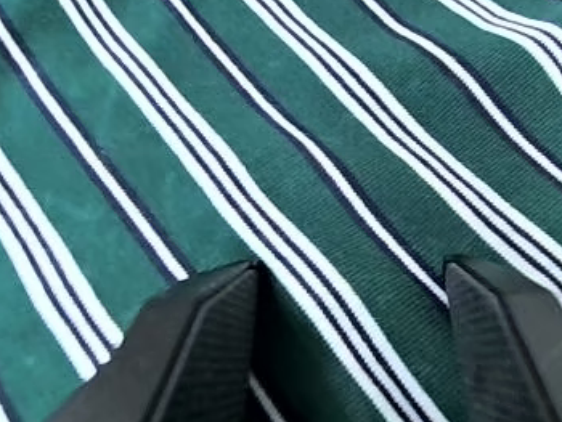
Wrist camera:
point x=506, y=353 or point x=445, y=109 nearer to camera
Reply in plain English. Point x=506, y=353 is closer to the camera.
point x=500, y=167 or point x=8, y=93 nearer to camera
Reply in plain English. Point x=500, y=167 is closer to the camera.
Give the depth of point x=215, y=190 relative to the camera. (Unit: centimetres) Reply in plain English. Depth: 11.0 centimetres.
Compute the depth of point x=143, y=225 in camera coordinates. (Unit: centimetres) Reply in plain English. Its depth is about 10.9 centimetres.
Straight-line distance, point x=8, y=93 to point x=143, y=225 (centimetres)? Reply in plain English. Somewhere around 4.7 centimetres.
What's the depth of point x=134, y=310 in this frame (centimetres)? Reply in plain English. 10.2 centimetres, roughly.
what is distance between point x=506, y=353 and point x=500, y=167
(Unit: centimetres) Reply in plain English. Close to 4.9 centimetres.
